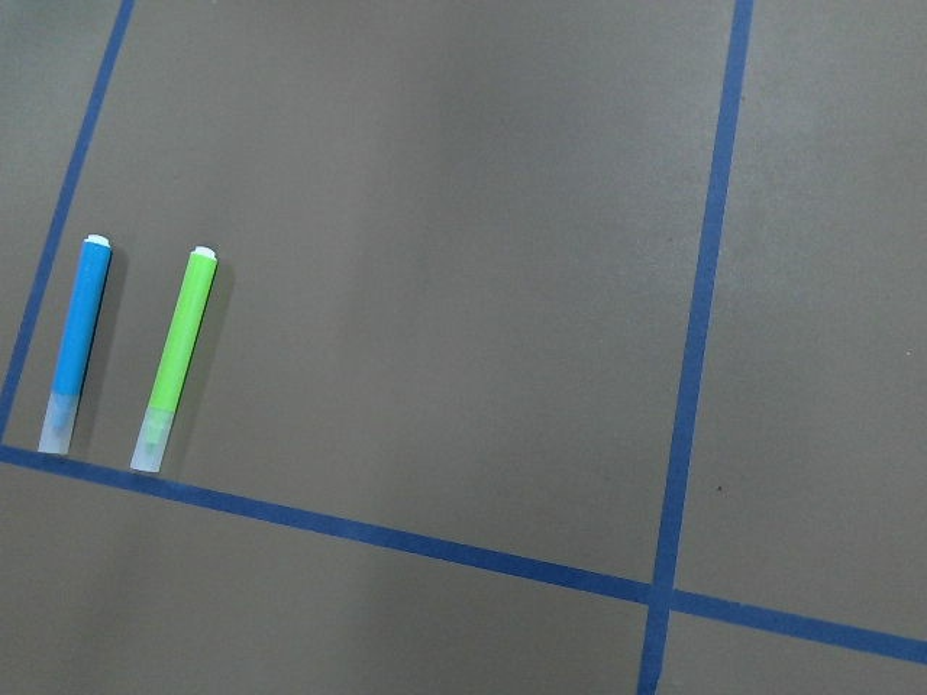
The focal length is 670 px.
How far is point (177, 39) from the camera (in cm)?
44.7
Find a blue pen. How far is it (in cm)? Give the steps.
Position in the image: (94, 252)
Edges: (52, 452), (99, 237)
Size in pixels = sqrt((99 - 52)^2 + (452 - 237)^2) = 220 px
Physical size: about 13.1 cm
Depth = focal length * physical size / size in pixels = 670 * 13.1 / 220 = 39.9 cm
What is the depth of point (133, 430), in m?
0.39
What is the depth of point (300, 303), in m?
0.39
